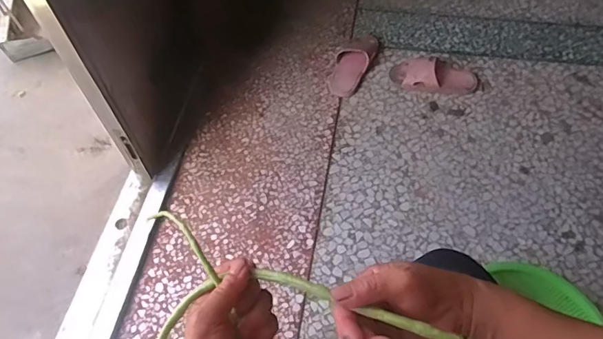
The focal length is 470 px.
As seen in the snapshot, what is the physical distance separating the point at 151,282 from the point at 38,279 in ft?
0.78

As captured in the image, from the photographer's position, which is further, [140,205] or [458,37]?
[458,37]

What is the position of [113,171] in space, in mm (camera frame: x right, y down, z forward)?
(-436, 6, 1082)

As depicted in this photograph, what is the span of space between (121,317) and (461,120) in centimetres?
84.8

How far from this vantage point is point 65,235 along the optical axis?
100.4cm

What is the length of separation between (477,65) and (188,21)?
72.5 cm

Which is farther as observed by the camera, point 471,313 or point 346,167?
point 346,167

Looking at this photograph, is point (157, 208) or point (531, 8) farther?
point (531, 8)

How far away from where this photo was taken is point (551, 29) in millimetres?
1235

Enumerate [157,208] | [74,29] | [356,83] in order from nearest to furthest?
[74,29], [157,208], [356,83]

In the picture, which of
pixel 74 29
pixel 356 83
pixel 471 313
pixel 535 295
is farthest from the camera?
pixel 356 83

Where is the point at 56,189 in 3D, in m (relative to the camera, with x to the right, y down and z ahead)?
(-0.565, 0.047, 1.072)

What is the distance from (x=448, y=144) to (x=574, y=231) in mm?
309

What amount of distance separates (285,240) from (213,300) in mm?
581

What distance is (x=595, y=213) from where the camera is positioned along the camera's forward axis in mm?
952

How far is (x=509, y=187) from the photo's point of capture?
100.1cm

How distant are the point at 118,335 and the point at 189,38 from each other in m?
0.67

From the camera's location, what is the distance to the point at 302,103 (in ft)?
3.78

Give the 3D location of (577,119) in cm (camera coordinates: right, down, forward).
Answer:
(63.6, -11.5, 107.4)

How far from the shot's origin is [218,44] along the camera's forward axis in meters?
1.16

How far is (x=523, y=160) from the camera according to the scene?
3.383ft

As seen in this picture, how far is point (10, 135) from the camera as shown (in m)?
1.18

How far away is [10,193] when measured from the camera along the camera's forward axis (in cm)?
108.0
